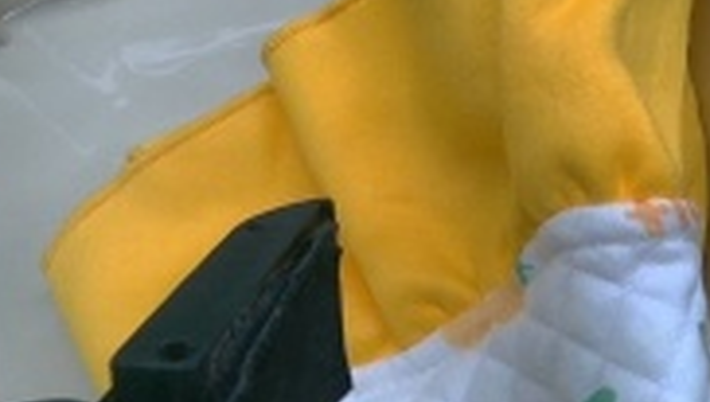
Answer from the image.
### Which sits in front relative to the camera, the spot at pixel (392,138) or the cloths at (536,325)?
Closer: the cloths at (536,325)

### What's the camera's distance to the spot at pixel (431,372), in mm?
167 millimeters from the camera.

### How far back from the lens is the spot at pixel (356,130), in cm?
Its depth is about 18 centimeters.

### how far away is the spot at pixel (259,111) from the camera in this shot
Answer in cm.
Estimated at 20 centimeters.

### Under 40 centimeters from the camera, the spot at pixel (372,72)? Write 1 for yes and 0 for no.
1

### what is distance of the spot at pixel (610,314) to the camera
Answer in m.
0.13 meters or so.

